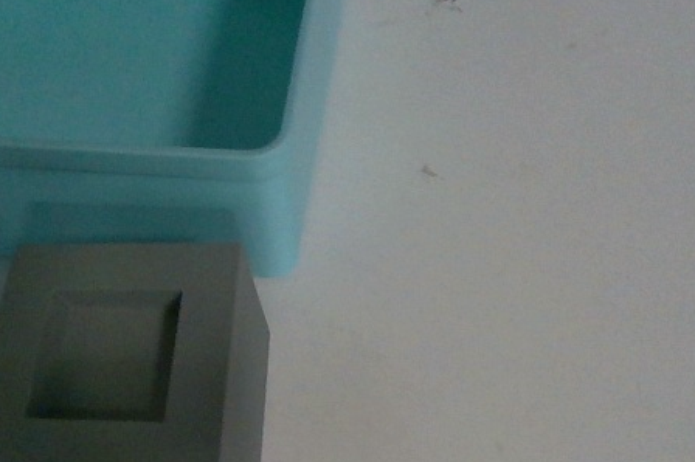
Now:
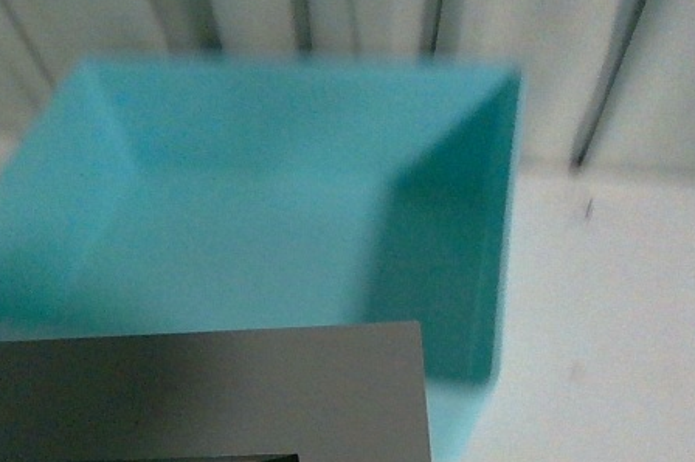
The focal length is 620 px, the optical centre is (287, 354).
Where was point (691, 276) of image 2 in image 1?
[560, 60]
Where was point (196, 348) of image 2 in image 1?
moved
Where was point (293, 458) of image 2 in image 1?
moved
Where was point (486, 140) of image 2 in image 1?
out of view
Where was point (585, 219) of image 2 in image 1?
[450, 3]
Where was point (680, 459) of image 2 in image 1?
[534, 254]
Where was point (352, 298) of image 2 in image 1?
[183, 103]
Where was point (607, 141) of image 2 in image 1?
out of view
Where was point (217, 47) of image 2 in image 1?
out of view
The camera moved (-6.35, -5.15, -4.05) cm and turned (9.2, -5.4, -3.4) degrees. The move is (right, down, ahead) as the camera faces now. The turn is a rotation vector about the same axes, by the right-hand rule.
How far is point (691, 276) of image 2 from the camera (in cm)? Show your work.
Match in image 1: (560, 60)
Lens distortion: small
Without the rotation = (560, 60) rotated by (-9.2, 5.4, 3.4) degrees = (628, 181)
Shift in y = 181 - 276 = -95 px
Pixels from centre = 181 - 354 = -173 px
Depth = (focal length * move down - pixels from centre * move ahead) / shift = (620 * (-5.15) - (-173) * (-4.05)) / (-95) = (-3193 - 700.65) / (-95) = -3893.65 / (-95) = 41.0 cm
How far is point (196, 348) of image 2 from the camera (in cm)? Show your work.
Match in image 1: it moved, so can't triangulate
Depth ~ 9.9 cm
